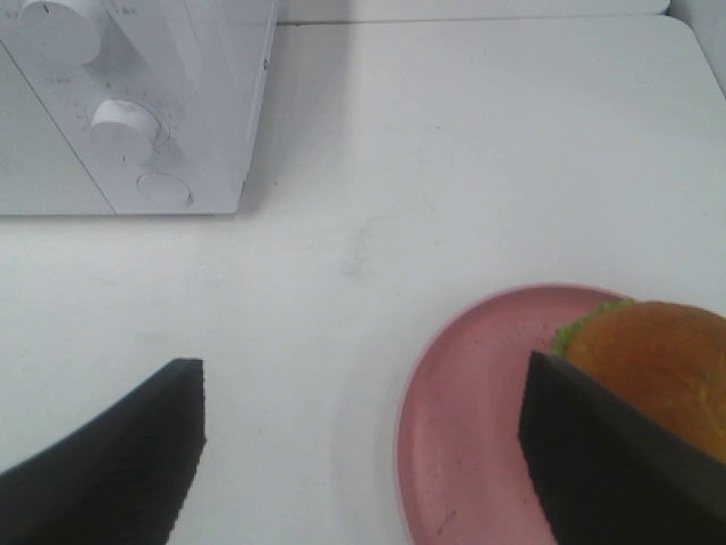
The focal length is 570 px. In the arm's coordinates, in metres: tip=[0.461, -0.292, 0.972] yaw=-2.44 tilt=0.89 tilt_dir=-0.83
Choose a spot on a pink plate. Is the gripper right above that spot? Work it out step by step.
Pink plate: at (477, 443)
Spot straight below the gripper: (373, 513)
Gap right in the picture ≈ 0.061 m
Gap up in the picture ≈ 0.037 m
Picture right, in the arm's axes = (cos(yaw), sin(yaw)) = (cos(-2.44), sin(-2.44)) = (-0.764, -0.645)
Picture up, in the arm's axes = (-sin(yaw), cos(yaw)) = (0.645, -0.764)
Move = gap right × picture right + gap up × picture up = 0.061 × (-0.764, -0.645) + 0.037 × (0.645, -0.764) = (-0.023, -0.068) m
New position = tip + move = (0.461, -0.292) + (-0.023, -0.068) = (0.438, -0.360) m
Length of the move = √((-0.023)² + (-0.068)²) = 0.072 m
Lined up (within 0.02 m)? 0.072 ≥ 0.02, so no
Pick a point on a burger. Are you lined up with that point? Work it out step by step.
Burger: at (658, 363)
Spot straight below the gripper: (373, 513)
Gap right in the picture ≈ 0.130 m
Gap up in the picture ≈ 0.052 m
Picture right, in the arm's axes = (cos(yaw), sin(yaw)) = (cos(-2.44), sin(-2.44)) = (-0.764, -0.645)
Picture up, in the arm's axes = (-sin(yaw), cos(yaw)) = (0.645, -0.764)
Move = gap right × picture right + gap up × picture up = 0.130 × (-0.764, -0.645) + 0.052 × (0.645, -0.764) = (-0.066, -0.124) m
New position = tip + move = (0.461, -0.292) + (-0.066, -0.124) = (0.395, -0.416) m
Length of the move = √((-0.066)² + (-0.124)²) = 0.140 m
Lined up (within 0.02 m)? 0.140 ≥ 0.02, so no
